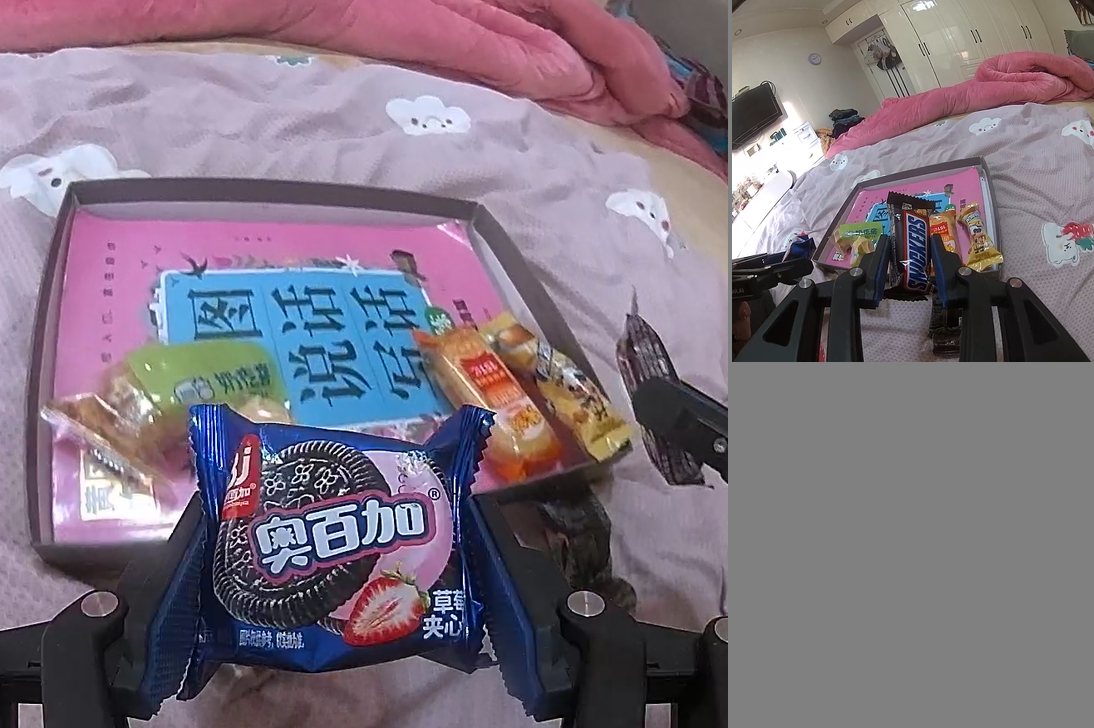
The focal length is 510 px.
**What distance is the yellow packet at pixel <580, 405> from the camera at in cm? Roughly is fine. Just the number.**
27

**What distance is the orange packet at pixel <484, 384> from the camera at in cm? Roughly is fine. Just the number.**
27

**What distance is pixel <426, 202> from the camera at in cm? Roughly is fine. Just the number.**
37

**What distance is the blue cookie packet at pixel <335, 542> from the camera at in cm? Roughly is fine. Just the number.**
9

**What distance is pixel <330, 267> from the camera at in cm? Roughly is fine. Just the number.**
32

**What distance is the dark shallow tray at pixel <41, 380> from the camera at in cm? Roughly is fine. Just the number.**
19

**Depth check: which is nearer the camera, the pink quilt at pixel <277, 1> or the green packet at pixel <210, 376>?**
green packet

